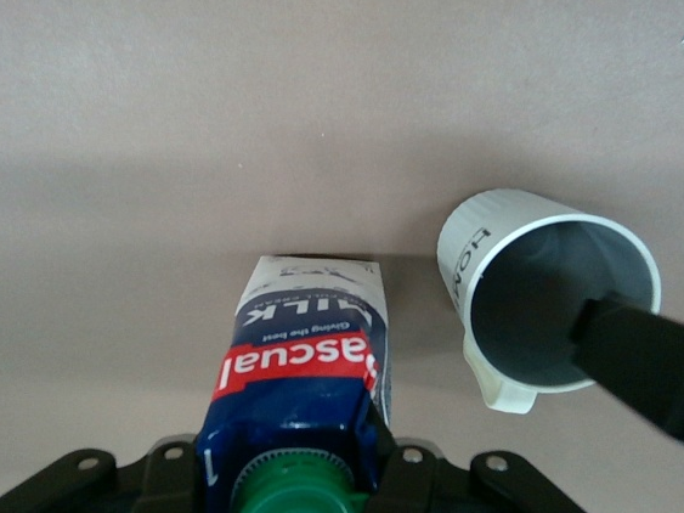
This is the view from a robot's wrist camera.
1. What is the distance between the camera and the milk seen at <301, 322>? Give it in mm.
159
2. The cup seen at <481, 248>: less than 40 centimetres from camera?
Yes.
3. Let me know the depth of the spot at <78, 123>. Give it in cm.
28.0
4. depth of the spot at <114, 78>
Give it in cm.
27.2
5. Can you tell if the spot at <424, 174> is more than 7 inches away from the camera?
Yes.
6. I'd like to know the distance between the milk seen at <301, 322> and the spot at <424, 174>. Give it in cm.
15.5
